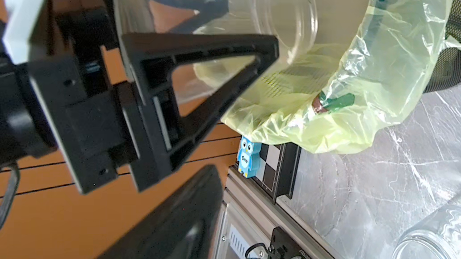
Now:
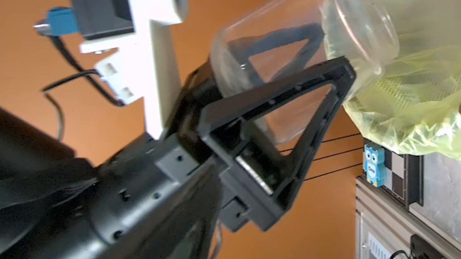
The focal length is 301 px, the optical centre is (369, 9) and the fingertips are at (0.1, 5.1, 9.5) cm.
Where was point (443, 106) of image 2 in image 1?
[307, 98]
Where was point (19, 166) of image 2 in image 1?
out of view
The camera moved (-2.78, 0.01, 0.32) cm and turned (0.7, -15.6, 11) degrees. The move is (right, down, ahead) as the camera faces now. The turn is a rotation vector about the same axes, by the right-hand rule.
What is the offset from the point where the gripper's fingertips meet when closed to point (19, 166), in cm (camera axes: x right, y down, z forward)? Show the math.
In image 1: out of view, so can't triangulate
Depth by eye ≈ 15.6 cm
Right of the camera ≈ -18.2 cm
Down from the camera ≈ 7.6 cm
From the fingertips = (right, down, depth) - fingertips = (-18.2, 7.6, 15.6) - (0.1, 5.1, 9.5) = (-18.3, 2.5, 6.1) cm
Between the fingers? no
